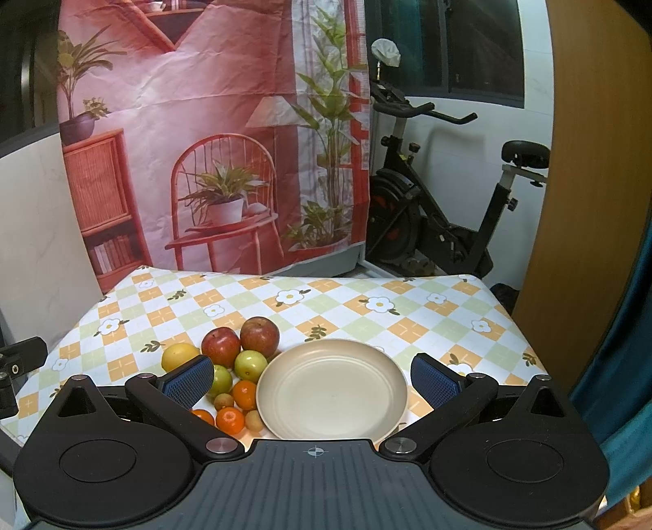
How much is the distance from pixel <559, 287> to the cream plate located at <332, 391>? I need it in m. A rough figure will do.
0.71 m.
From the camera, how far is the checked tablecloth located at <408, 326>? I need it in m. A rough figure will do.
0.52 m.
What's the distance to pixel <136, 364> from the camera position? I need it in m. A rough figure will do.
0.45 m.
Depth comparison between the cream plate located at <332, 391> and pixel <315, 51>: which is farther?
Pixel <315, 51>.
Depth estimate for pixel <121, 186>, please. I need it in m. A rough figure will do.
0.79 m.
